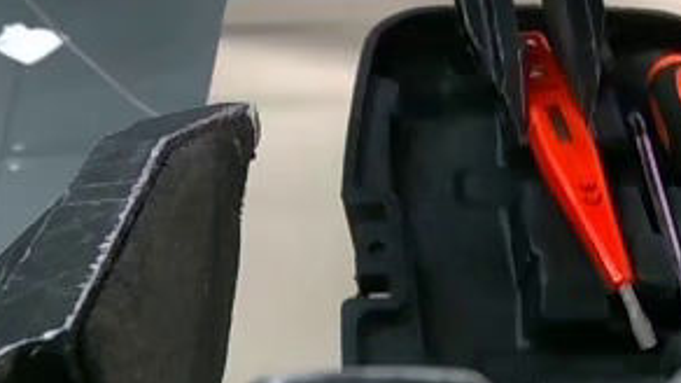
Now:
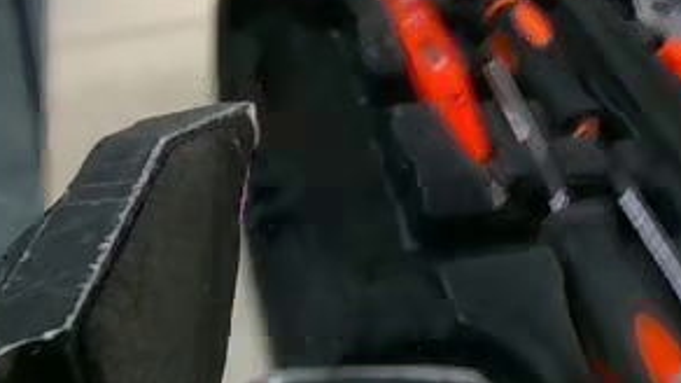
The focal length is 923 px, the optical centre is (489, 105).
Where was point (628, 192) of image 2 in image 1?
out of view
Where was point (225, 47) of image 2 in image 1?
[367, 105]
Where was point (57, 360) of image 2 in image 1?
on the gripper
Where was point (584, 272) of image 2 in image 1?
out of view
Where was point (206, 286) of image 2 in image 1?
on the gripper
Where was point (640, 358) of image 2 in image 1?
out of view
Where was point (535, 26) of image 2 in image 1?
out of view
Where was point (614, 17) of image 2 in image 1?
out of view
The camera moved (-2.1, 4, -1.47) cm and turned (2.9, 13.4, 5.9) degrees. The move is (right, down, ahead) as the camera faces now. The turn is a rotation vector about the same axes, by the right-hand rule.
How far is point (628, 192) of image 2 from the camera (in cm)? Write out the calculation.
Same point in image 1: out of view, so can't triangulate
Depth by eye ~ 28.7 cm
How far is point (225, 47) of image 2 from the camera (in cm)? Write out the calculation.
Same point in image 1: (367, 105)
Lens distortion: small
With the camera's turn undone = (367, 105) rotated by (-2.9, -13.4, -5.9) degrees = (139, 178)
Shift in y = 178 - 47 = 131 px
Pixels from centre = 178 - 105 = 73 px
Depth = (focal length * move down - pixels from centre * move ahead) / shift = (923 * 4 - 73 * (-1.47)) / 131 = (3692 - (-107.31)) / 131 = 3799.31 / 131 = 29.0 cm
